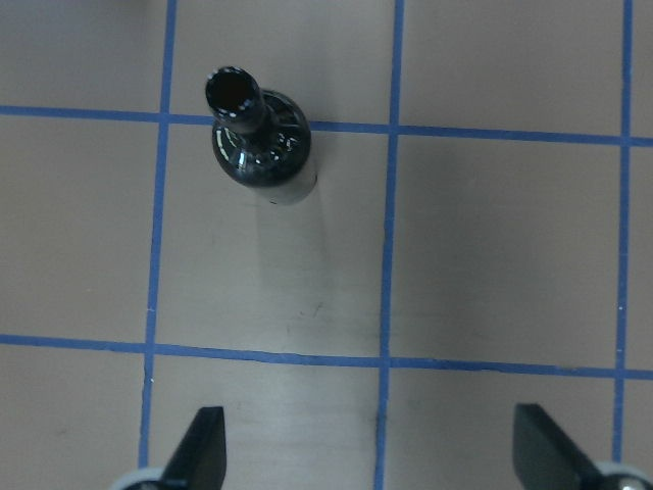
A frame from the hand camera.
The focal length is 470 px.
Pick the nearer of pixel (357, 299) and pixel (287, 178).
Pixel (287, 178)
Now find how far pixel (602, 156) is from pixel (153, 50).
~47.7 cm
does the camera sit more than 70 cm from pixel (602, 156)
No
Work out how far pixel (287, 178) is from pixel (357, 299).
~18.2 cm
